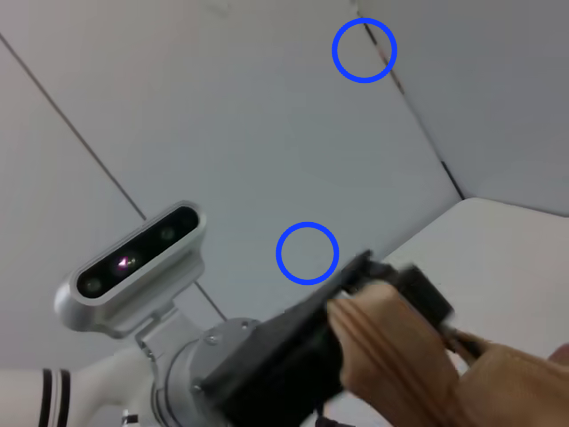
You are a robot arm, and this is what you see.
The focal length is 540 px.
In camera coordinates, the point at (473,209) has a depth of 77 centimetres.
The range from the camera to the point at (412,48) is 70 centimetres.
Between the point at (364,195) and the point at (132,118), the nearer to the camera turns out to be the point at (132,118).
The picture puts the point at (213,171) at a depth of 74 centimetres.
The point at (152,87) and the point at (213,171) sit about 13 centimetres from each other.
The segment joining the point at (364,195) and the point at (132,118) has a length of 35 centimetres.
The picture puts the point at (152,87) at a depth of 70 centimetres.
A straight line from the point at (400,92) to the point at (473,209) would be 20 centimetres long.
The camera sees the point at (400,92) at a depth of 79 centimetres.
